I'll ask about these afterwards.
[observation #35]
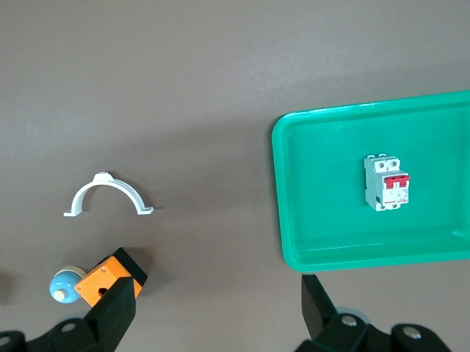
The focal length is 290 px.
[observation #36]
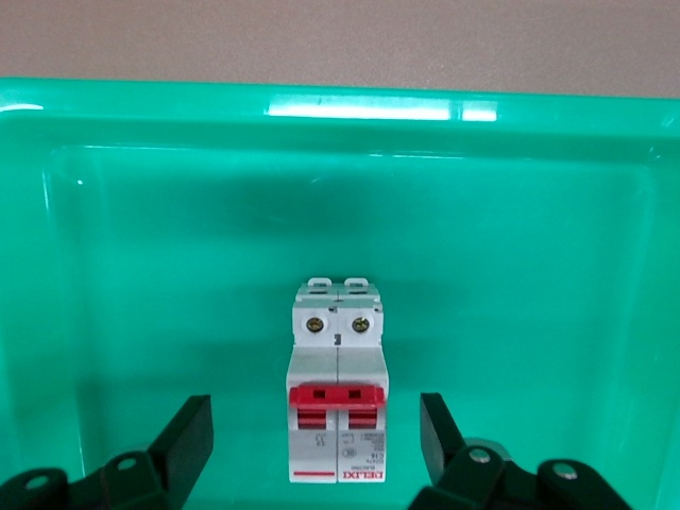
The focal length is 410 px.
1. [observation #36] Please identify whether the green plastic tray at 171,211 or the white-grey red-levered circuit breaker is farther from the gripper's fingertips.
green plastic tray
